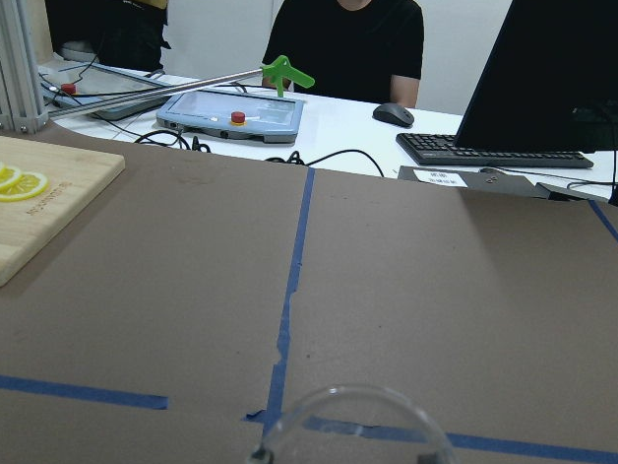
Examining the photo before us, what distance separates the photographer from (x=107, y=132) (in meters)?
0.899

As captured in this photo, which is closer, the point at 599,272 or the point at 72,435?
the point at 72,435

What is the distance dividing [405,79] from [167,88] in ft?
2.418

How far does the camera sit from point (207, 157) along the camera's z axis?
62.8cm

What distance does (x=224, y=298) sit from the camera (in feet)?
1.312

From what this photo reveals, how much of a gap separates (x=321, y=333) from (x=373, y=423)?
87 mm

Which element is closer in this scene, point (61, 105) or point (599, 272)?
point (599, 272)

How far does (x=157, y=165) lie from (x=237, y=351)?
327 millimetres

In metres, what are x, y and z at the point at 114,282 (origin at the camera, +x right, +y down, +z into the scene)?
(-0.170, 0.044, 0.399)

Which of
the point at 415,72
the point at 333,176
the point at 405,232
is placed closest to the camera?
the point at 405,232

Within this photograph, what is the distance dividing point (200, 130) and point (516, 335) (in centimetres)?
74.1

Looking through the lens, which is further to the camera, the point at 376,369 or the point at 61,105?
the point at 61,105

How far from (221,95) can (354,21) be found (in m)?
0.526

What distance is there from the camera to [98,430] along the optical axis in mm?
285

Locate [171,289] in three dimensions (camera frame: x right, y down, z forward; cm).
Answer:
(-12.1, 5.0, 40.1)

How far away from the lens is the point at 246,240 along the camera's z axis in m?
0.476

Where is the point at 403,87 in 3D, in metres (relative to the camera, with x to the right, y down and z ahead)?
(0.289, -0.441, 1.384)

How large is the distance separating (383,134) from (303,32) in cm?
51.7

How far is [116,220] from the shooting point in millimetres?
478

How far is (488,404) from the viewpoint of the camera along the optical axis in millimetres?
339

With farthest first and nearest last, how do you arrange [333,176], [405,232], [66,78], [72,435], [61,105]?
[66,78], [61,105], [333,176], [405,232], [72,435]

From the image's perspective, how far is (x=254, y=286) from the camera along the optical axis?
418 mm

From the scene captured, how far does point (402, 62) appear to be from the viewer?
1.369 metres
